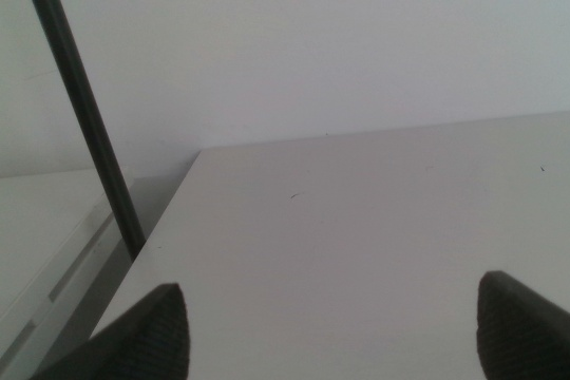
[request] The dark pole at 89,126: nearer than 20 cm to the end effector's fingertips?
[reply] No
